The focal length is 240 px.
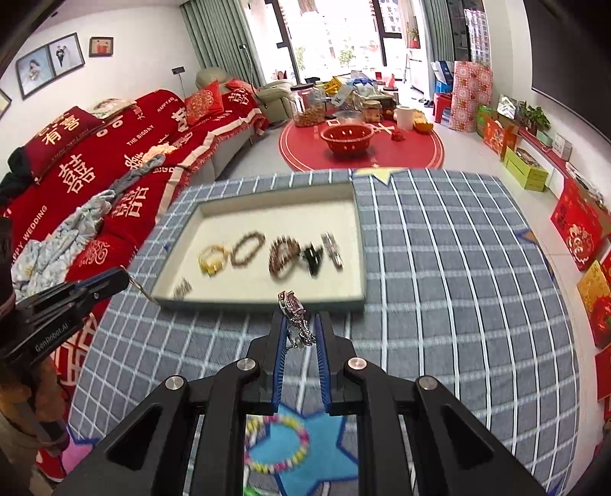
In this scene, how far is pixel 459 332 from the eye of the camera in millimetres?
203

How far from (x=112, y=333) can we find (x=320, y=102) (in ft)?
4.097

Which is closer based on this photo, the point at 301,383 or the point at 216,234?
the point at 301,383

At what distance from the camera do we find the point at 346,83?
103.6 centimetres

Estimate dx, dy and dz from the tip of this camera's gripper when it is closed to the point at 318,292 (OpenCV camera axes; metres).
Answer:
(0.022, 0.001, 0.147)

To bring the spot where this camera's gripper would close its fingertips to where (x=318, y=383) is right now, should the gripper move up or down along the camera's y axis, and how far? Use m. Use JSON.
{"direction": "down", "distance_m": 0.085}

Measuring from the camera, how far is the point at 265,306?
0.254 meters

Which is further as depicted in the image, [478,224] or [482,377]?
[478,224]

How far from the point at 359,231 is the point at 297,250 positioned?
0.278ft

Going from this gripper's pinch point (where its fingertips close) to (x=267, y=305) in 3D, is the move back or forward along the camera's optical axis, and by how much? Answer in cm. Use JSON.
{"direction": "forward", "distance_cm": 12.2}

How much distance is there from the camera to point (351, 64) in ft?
10.218

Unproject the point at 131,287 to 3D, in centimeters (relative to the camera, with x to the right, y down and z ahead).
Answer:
(-32.1, 5.2, 36.4)

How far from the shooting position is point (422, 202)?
0.342m

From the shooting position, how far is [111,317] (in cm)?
32.5

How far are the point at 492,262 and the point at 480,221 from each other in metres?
0.084

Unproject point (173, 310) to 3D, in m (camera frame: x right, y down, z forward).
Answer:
(-0.186, 0.073, 0.306)

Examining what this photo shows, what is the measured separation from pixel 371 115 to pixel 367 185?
29.66 inches

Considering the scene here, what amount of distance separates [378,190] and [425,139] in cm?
62.1

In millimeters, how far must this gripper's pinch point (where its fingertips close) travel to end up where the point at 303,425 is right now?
131

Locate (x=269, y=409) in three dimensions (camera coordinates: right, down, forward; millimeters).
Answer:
(-9, 45, 60)

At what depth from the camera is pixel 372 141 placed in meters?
0.777

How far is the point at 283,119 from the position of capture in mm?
2213

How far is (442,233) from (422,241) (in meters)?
0.039

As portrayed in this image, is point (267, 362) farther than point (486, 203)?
No

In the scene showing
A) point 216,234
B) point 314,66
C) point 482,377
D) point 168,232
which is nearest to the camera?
point 482,377

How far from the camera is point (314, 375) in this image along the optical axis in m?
0.216

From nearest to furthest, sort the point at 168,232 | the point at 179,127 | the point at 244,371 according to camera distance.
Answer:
the point at 244,371 < the point at 168,232 < the point at 179,127
